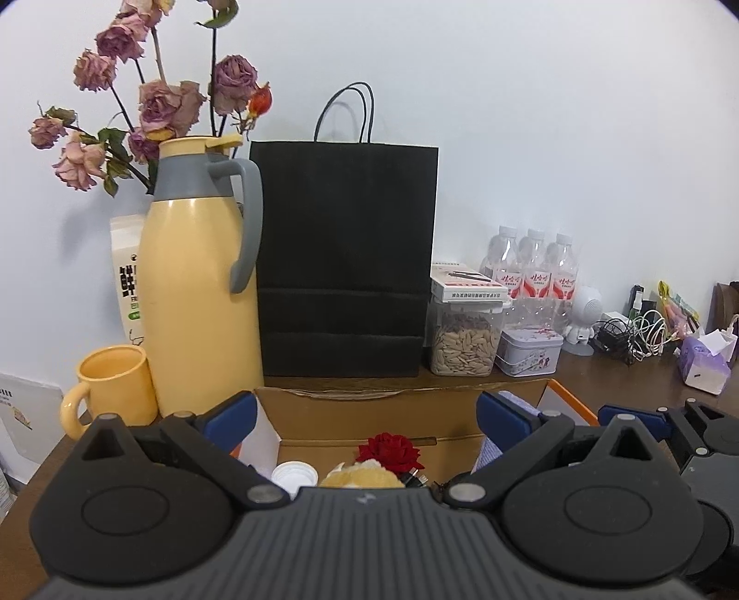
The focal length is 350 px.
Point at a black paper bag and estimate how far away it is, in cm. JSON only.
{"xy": [347, 232], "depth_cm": 44.8}
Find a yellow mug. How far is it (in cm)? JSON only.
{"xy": [121, 388], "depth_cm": 29.8}
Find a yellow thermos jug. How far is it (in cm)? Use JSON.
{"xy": [196, 278], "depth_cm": 29.8}
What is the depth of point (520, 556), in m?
0.041
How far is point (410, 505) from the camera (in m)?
0.056
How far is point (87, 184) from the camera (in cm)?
29.3
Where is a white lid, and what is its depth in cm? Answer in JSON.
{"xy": [522, 338], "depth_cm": 50.1}
